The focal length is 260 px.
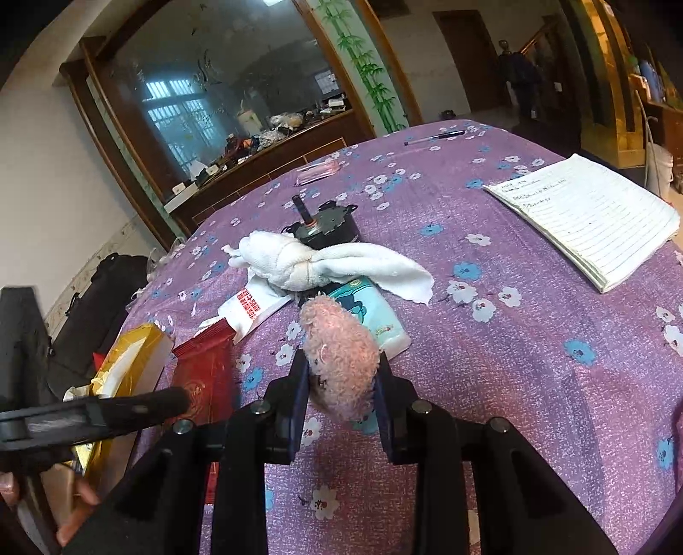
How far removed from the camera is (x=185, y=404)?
134mm

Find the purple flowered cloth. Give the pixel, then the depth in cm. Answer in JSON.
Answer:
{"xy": [512, 363], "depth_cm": 12.1}

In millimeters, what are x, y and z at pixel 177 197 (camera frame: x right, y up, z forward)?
(-918, 519, 1229)

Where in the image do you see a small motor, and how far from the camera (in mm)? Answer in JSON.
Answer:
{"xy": [325, 223], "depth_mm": 228}

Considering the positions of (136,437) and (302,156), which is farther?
(302,156)

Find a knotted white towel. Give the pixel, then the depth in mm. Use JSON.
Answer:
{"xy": [325, 264], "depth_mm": 200}

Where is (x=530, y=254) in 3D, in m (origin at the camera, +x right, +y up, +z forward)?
(0.152, 0.027, 0.167)

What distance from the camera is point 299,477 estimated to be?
4.92 inches

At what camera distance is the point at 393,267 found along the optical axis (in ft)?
0.61

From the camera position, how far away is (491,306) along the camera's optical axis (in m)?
0.15

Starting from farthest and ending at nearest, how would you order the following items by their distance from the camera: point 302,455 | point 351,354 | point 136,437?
1. point 136,437
2. point 302,455
3. point 351,354

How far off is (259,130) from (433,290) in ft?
4.60

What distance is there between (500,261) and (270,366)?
0.662ft

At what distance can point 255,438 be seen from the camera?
62 mm

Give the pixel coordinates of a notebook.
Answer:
(593, 217)

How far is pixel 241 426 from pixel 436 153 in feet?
1.60

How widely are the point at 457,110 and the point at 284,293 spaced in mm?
4607

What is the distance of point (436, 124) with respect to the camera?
568mm

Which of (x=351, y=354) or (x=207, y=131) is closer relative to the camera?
(x=351, y=354)

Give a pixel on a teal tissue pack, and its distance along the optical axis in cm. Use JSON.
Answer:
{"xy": [380, 315], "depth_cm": 17.4}

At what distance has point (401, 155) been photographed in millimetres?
466

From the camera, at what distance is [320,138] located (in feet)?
3.52

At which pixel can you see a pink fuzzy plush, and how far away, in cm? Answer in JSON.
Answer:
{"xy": [342, 363], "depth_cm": 9.8}
